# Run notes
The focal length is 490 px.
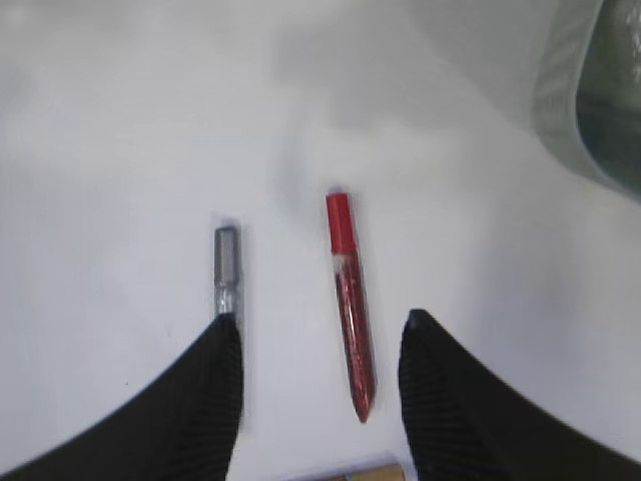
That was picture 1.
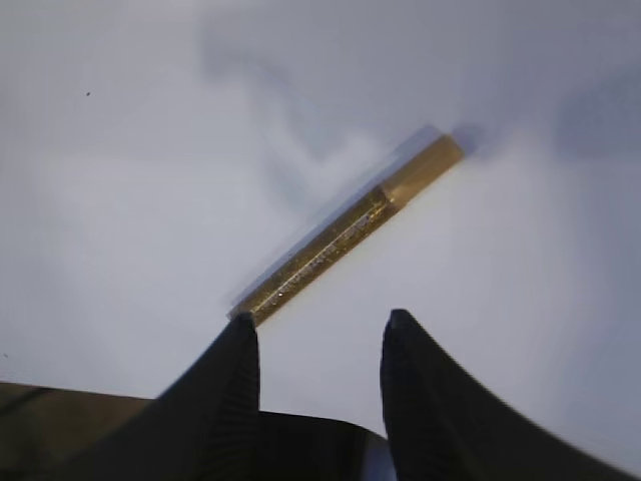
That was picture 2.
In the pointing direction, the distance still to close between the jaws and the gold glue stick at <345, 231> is 9 cm.
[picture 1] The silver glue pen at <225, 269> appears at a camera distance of 27 cm.
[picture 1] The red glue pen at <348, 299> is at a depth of 26 cm.
